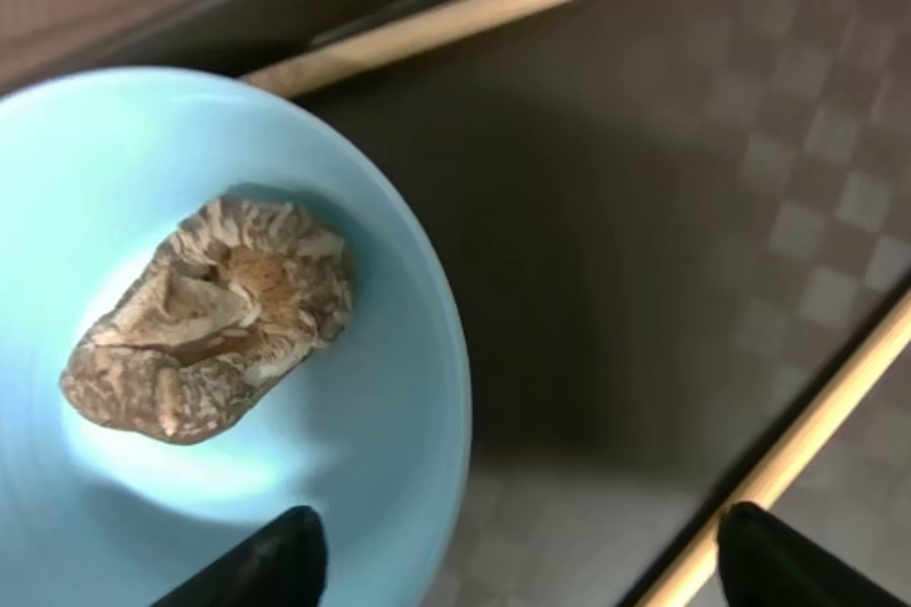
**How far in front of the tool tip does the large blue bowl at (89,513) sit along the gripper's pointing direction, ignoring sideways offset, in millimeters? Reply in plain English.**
To be level with the large blue bowl at (89,513), the gripper must still advance 29 millimeters.

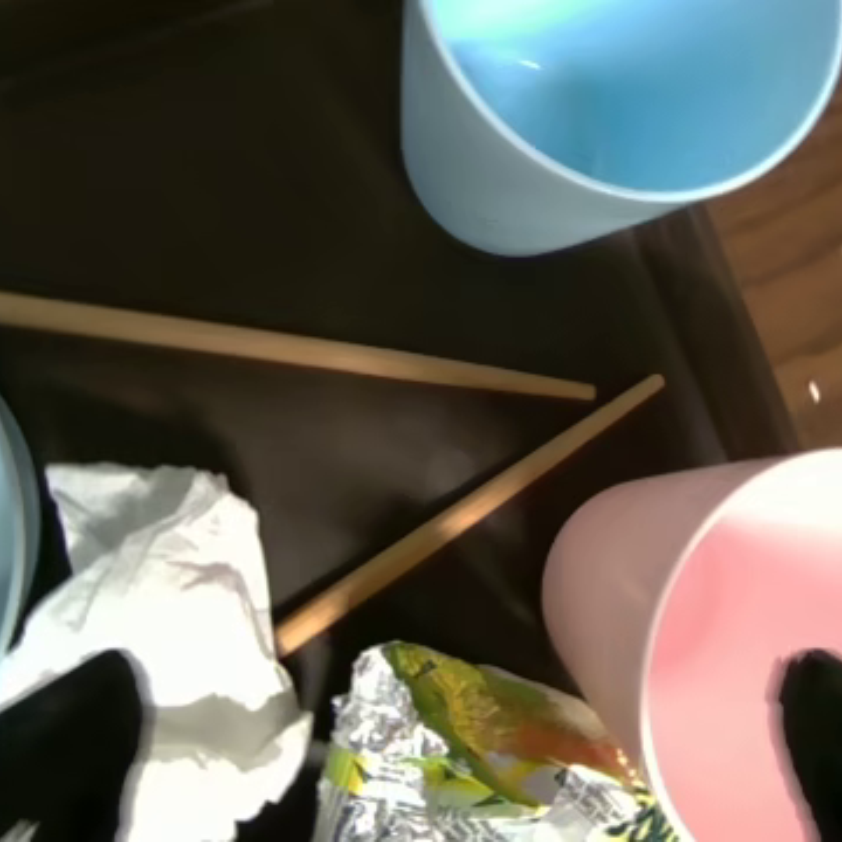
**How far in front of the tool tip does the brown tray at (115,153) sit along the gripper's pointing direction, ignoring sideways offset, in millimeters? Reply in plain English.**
To be level with the brown tray at (115,153), the gripper must still advance 122 millimeters.

